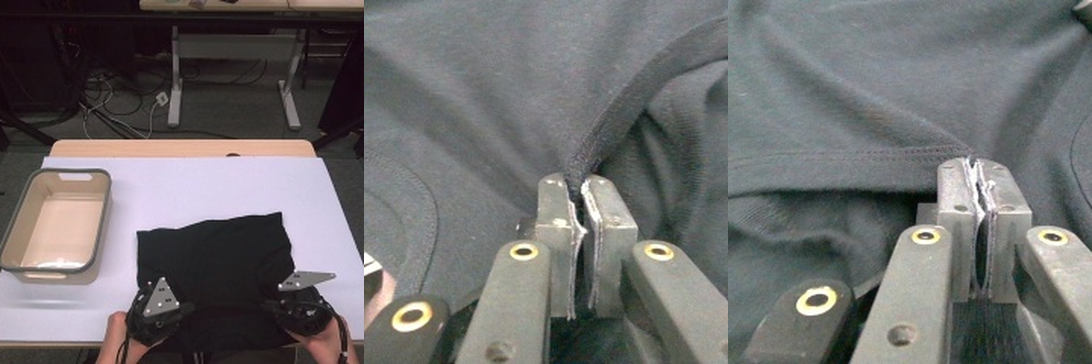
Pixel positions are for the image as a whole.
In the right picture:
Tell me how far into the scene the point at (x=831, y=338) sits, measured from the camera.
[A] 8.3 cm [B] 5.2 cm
B
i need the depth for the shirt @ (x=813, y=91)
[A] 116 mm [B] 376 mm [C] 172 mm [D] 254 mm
C
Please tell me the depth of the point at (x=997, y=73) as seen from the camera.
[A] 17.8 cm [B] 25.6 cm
A
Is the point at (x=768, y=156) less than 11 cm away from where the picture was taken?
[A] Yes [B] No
B
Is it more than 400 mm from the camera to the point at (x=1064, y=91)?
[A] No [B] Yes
A
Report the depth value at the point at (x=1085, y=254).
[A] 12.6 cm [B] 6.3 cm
B
